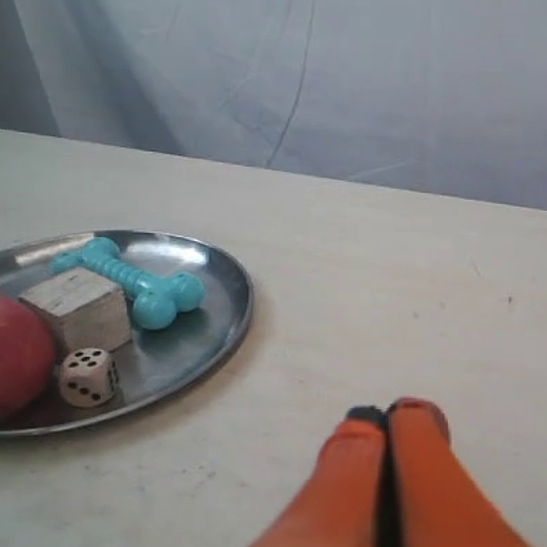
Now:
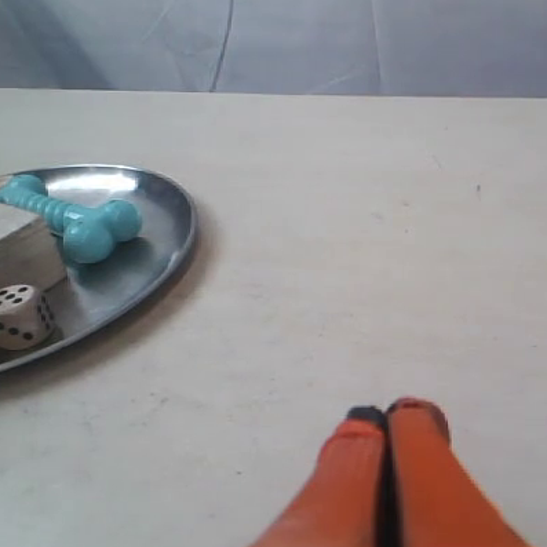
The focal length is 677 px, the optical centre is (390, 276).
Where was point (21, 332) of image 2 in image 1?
[90, 393]
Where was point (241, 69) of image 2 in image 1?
[300, 146]
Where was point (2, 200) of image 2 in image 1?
[81, 260]
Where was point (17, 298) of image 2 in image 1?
[91, 361]
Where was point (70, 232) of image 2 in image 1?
[141, 300]
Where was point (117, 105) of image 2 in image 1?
[186, 171]
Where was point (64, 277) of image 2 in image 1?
[128, 340]
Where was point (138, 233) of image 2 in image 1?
[199, 304]
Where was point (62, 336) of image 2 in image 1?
[124, 399]
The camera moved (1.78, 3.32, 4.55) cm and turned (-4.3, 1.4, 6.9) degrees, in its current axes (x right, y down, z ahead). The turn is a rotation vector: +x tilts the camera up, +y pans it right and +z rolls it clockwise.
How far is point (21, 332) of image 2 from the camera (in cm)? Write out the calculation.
In image 1: (90, 393)
Lens distortion: small
Corrected for the turn = (90, 393) rotated by (4.3, -1.4, -6.9) degrees = (87, 378)
Shift in x = 87 - 21 = 66 px
Pixels from centre = 87 - 390 = -303 px
Depth = (focal length · move right - pixels from centre · move ahead) / shift = (677 · 1.78 - (-303) · 4.55) / 66 = (1205.06 - (-1378.65)) / 66 = 2583.71 / 66 = 39.1 cm
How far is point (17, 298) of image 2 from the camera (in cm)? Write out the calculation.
In image 1: (91, 361)
Lens distortion: small
Corrected for the turn = (91, 361) rotated by (4.3, -1.4, -6.9) degrees = (83, 347)
Shift in x = 83 - 17 = 66 px
Pixels from centre = 83 - 390 = -307 px
Depth = (focal length · move right - pixels from centre · move ahead) / shift = (677 · 1.78 - (-307) · 4.55) / 66 = (1205.06 - (-1396.85)) / 66 = 2601.91 / 66 = 39.4 cm
